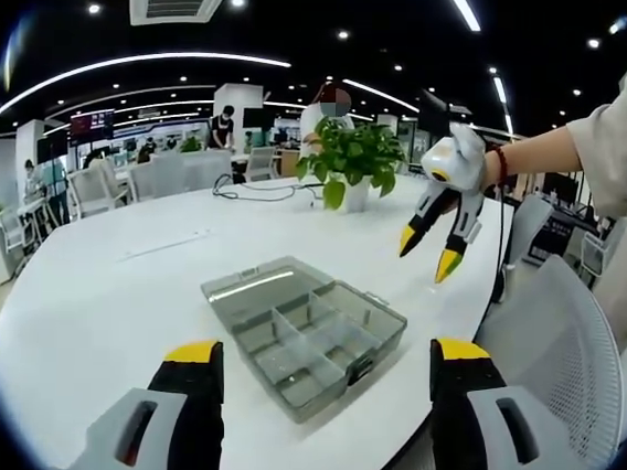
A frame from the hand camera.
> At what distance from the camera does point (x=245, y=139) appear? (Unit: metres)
approx. 3.92 m
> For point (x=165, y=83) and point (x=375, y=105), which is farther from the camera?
point (x=375, y=105)
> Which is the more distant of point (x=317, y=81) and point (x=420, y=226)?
point (x=317, y=81)
